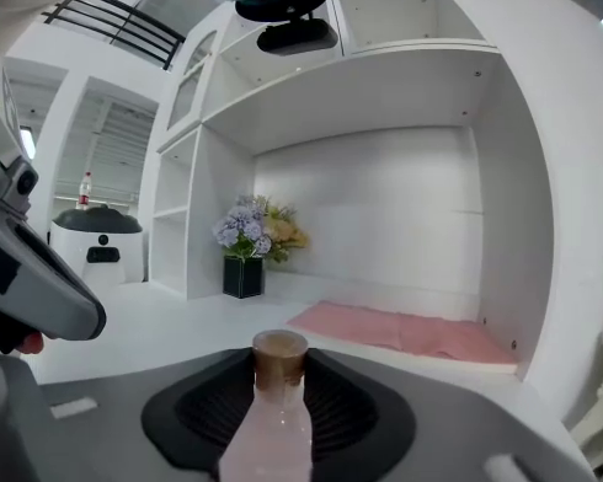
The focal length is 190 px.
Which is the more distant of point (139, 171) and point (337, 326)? Point (139, 171)
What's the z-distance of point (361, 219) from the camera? 682 millimetres
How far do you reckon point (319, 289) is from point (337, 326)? 260 millimetres
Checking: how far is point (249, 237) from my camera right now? 595 millimetres
